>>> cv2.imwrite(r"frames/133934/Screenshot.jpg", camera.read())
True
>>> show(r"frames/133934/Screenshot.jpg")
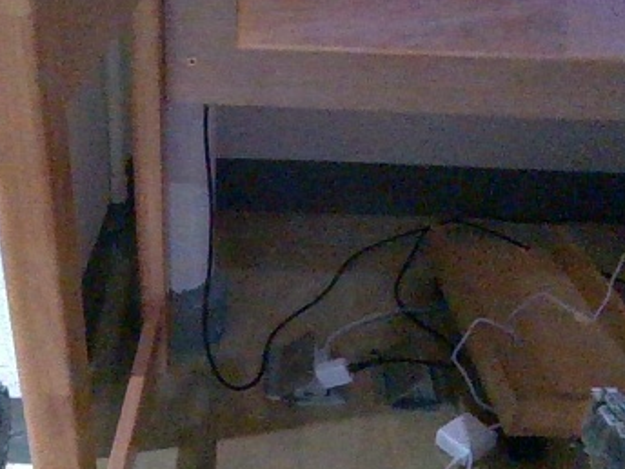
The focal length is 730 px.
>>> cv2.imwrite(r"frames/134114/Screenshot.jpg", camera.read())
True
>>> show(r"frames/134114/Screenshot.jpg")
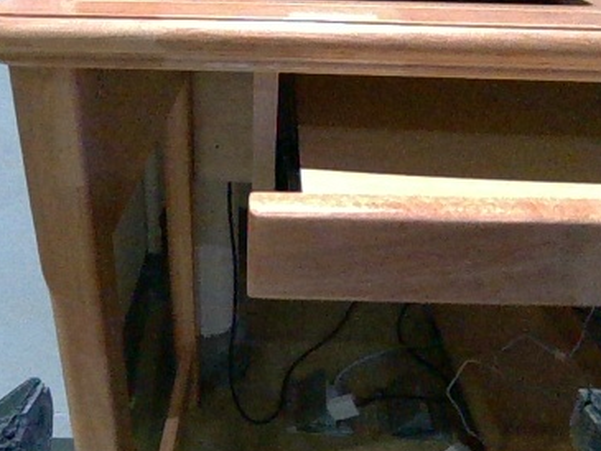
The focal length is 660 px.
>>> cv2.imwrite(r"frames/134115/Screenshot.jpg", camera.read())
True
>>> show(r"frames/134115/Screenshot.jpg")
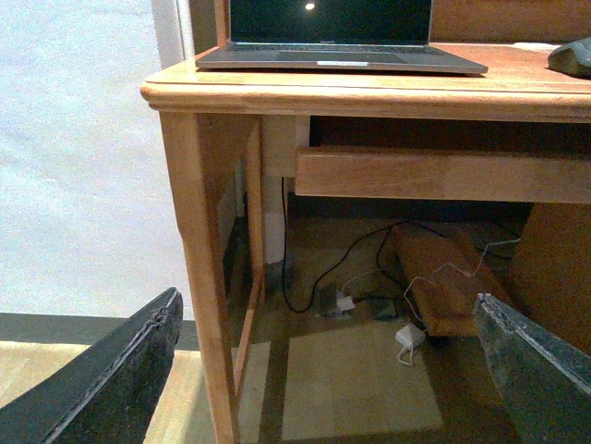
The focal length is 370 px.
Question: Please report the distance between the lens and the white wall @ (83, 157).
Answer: approx. 26.5 inches

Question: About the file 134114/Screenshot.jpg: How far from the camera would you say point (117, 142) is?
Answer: approx. 16.6 inches

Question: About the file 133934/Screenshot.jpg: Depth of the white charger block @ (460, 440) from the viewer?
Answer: approx. 39.2 inches

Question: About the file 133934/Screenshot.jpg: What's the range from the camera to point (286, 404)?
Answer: approx. 42.5 inches

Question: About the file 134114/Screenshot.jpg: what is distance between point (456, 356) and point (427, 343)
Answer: approx. 5.5 inches

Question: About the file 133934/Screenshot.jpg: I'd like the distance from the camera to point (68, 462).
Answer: approx. 19.3 inches

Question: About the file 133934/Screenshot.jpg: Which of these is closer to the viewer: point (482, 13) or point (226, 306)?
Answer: point (482, 13)

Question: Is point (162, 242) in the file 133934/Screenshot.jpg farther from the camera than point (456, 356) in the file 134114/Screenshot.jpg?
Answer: no

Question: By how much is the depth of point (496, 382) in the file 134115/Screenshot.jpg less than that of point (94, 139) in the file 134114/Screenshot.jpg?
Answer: 11.3 inches

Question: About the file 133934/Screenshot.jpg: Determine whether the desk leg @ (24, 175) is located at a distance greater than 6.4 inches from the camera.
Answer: yes

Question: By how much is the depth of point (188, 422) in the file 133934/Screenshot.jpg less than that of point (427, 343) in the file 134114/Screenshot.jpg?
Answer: 9.2 inches

